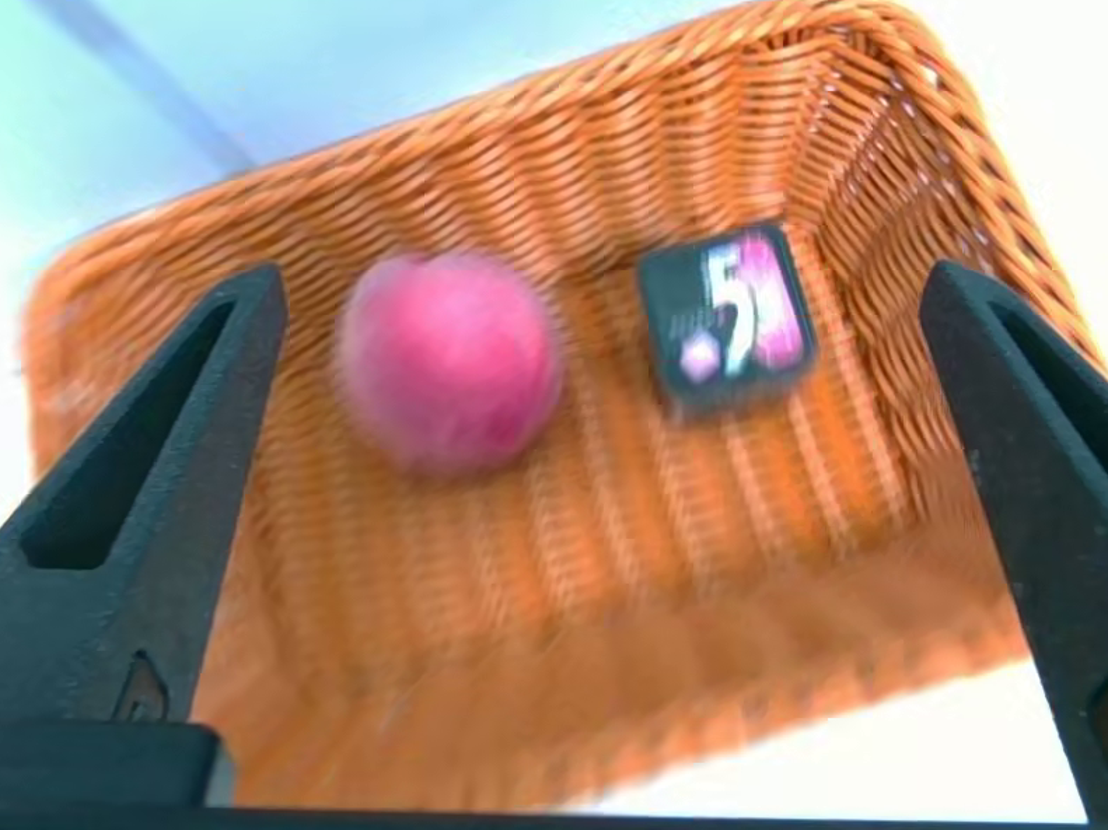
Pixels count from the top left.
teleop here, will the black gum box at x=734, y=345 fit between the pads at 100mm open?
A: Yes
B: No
A: Yes
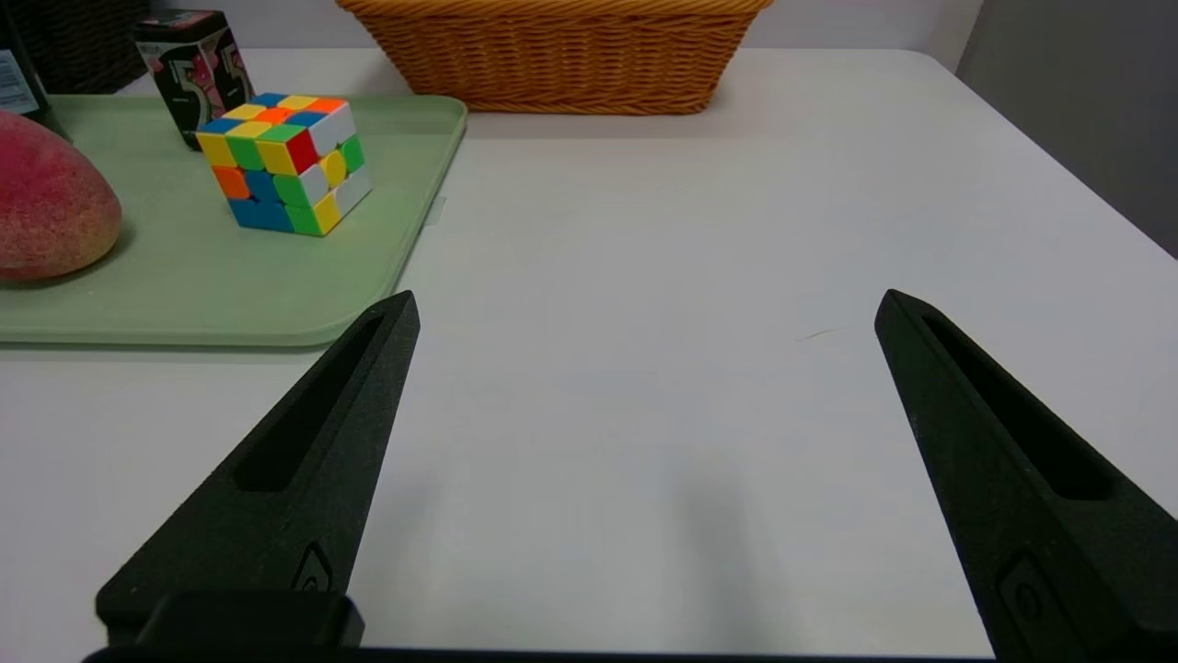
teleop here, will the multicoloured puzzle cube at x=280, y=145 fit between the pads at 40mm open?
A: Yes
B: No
B: No
